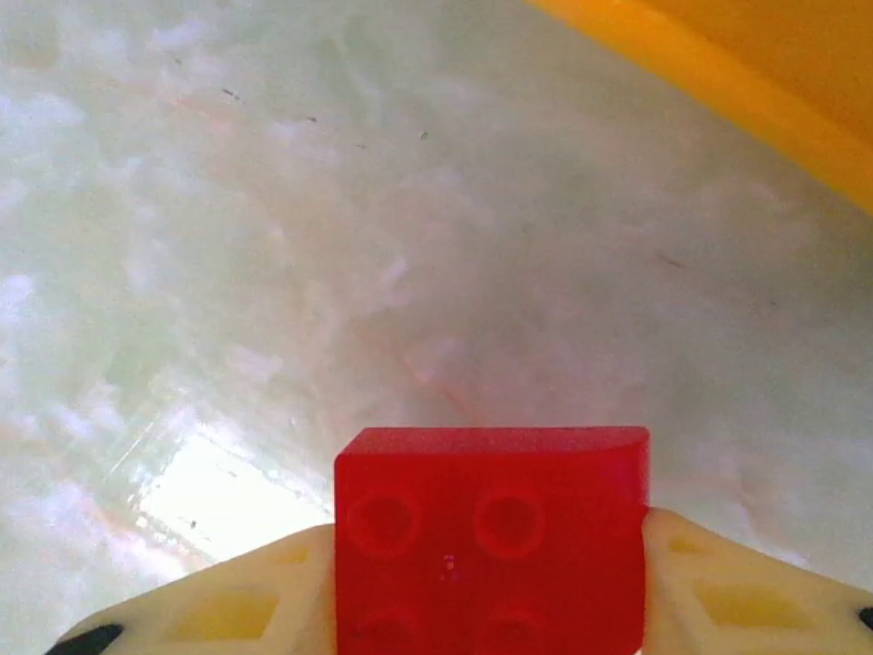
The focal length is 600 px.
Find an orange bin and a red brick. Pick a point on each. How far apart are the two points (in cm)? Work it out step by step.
Orange bin: at (747, 81), depth ≈ 8.9 cm
Red brick: at (492, 532), depth ≈ 7.8 cm
Gap in the image plane ≈ 7.5 cm
Depth gap = 8.9 − 7.8 = 1.1 cm
Distance = √(gap in the image plane² + depth gap²) = √(7.5² + 1.1²) = 7.6 cm
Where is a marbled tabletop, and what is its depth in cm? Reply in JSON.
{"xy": [289, 180], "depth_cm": 12.3}
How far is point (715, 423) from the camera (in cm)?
12.5
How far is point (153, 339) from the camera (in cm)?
12.5
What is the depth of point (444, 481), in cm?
7.9
